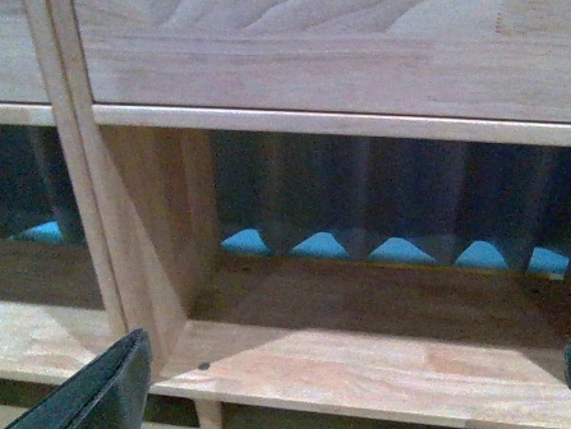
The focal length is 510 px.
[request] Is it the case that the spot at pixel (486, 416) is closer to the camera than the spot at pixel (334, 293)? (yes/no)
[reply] Yes.
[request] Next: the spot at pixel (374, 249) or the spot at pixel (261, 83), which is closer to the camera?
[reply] spot at pixel (261, 83)
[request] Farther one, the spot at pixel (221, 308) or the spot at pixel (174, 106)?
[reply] spot at pixel (221, 308)
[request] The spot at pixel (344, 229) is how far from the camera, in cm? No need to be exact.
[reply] 79
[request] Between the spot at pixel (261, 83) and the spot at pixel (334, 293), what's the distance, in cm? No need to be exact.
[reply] 46
